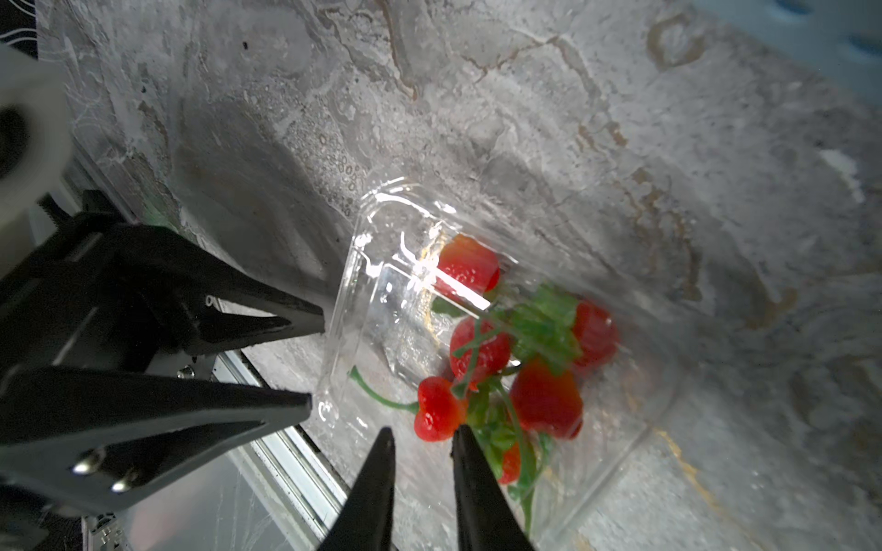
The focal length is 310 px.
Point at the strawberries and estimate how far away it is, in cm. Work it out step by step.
Position in the image: (547, 396)
Opposite edges: (536, 430), (557, 375)
Span in pixels = √((557 - 536)² + (430 - 375)²) = 59 px
Real span ≈ 1.9 cm
Depth = focal length × real span / span in pixels = 310 × 1.9 / 59 = 10.0 cm
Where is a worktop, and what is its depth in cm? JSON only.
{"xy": [477, 96], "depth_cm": 11.5}
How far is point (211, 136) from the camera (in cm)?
19.4
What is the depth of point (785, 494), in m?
0.09
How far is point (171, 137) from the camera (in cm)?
21.6
